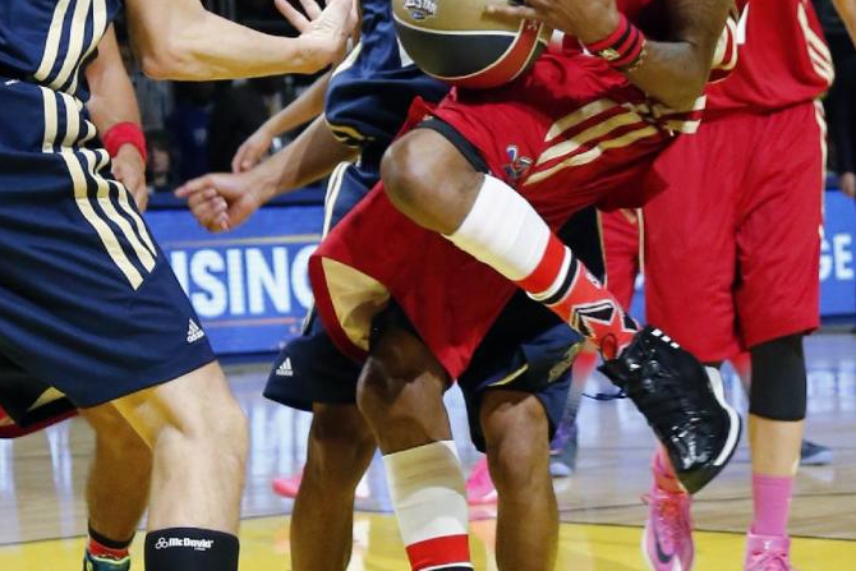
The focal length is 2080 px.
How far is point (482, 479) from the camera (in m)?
6.785
